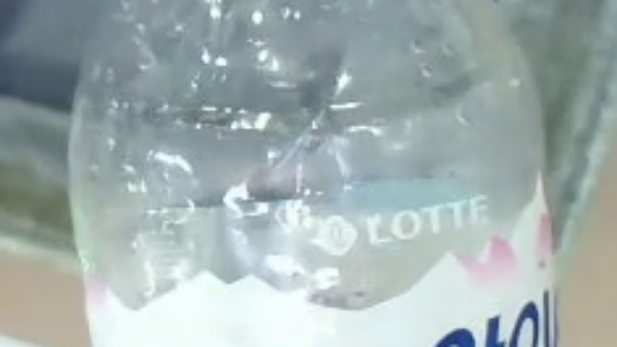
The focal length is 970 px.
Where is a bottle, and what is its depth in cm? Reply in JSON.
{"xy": [319, 237], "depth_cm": 9.8}
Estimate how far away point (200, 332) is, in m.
0.100
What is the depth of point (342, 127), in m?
0.100
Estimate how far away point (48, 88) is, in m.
0.401
